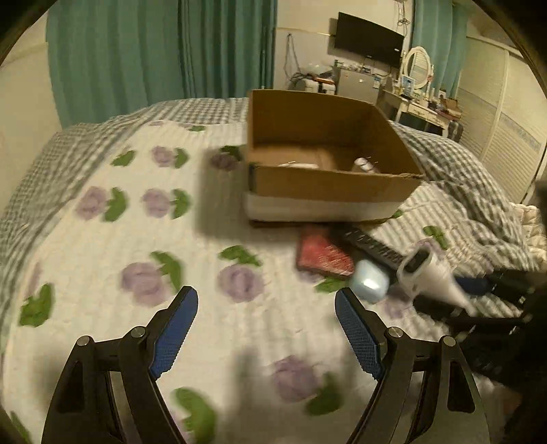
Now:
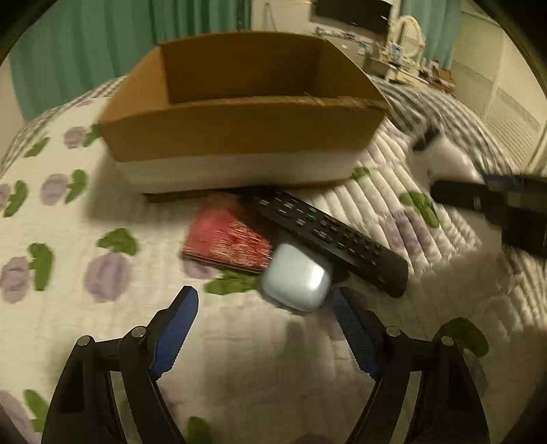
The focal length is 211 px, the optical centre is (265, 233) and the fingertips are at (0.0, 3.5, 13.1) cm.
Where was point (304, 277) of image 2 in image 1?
[375, 280]
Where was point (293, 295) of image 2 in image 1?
[369, 292]
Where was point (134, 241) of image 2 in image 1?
[253, 256]
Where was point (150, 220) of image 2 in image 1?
[260, 241]
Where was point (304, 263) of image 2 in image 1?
[374, 272]
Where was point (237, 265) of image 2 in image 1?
[335, 274]
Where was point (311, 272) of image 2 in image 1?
[378, 277]
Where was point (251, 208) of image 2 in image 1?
[336, 236]
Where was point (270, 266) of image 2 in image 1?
[354, 274]
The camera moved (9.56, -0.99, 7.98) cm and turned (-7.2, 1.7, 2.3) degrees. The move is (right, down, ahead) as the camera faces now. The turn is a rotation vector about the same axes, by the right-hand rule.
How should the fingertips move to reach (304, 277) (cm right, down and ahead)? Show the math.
In image 1: (375, 280)
Lens distortion: too large to triangulate
Estimated depth ≈ 14.7 cm
Right of the camera = (x − centre x) × depth ÷ focal length = (304 − 265) × 14.7 ÷ 211 = 2.7 cm
Down from the camera = (y − centre y) × depth ÷ focal length = (277 − 233) × 14.7 ÷ 211 = 3.1 cm
From the fingertips = (right, down, depth) − fingertips = (2.7, 3.1, 14.7) − (0.0, 3.5, 13.1) = (2.7, -0.4, 1.6) cm
Is that point where the fingertips would close? no
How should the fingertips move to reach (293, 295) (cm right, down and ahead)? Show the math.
In image 1: (369, 292)
Lens distortion: too large to triangulate
Estimated depth ≈ 14.1 cm
Right of the camera ≈ 1.9 cm
Down from the camera ≈ 4.3 cm
From the fingertips = (right, down, depth) − fingertips = (1.9, 4.3, 14.1) − (0.0, 3.5, 13.1) = (1.9, 0.8, 1.0) cm
Is that point where the fingertips would close? maybe
